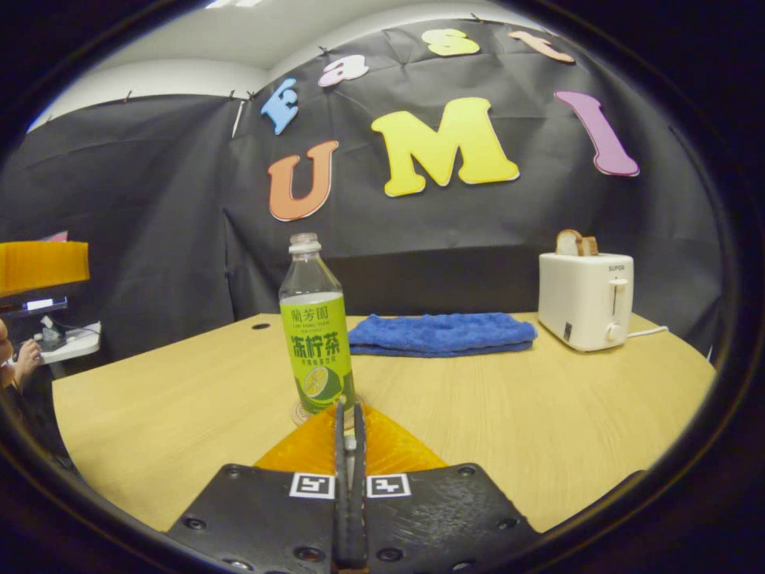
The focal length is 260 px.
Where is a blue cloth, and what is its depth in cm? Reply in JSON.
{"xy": [464, 333], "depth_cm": 42.1}
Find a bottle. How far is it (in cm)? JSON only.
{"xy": [311, 301], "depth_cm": 22.0}
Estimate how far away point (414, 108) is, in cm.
56.0
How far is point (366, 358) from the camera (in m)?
0.44
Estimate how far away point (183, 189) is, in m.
0.85
